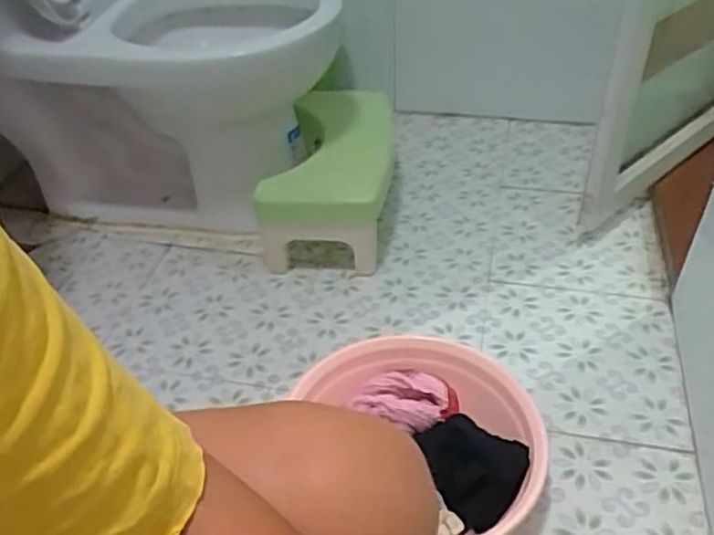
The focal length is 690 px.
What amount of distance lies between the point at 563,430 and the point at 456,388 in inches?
6.66

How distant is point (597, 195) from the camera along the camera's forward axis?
3.888 ft

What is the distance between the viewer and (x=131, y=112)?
1.380 metres

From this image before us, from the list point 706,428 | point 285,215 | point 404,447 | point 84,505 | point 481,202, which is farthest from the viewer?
point 481,202

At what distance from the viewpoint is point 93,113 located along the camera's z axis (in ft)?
4.711

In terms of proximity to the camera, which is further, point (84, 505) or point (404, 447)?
point (404, 447)

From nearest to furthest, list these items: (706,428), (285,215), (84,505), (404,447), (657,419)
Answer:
1. (84,505)
2. (404,447)
3. (657,419)
4. (706,428)
5. (285,215)

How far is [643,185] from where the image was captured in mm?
1317

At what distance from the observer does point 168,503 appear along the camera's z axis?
279 millimetres

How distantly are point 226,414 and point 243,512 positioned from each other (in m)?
0.104

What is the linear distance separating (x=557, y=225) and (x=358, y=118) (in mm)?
457

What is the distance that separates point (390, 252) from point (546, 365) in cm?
40.3

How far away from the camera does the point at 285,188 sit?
4.082ft

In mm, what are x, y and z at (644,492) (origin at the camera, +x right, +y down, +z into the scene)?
(369, 289, 883)

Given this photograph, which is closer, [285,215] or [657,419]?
[657,419]

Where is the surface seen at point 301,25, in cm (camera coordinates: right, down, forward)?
(-10.0, -44.0, 124.8)

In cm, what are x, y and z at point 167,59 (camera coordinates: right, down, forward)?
(-33.9, -37.2, 123.0)

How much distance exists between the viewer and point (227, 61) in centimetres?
124.0

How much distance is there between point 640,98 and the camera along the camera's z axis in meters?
1.141

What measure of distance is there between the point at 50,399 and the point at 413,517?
0.718ft

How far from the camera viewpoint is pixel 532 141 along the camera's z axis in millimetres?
1587

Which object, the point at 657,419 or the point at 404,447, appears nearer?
the point at 404,447

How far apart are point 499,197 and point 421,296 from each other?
1.172ft
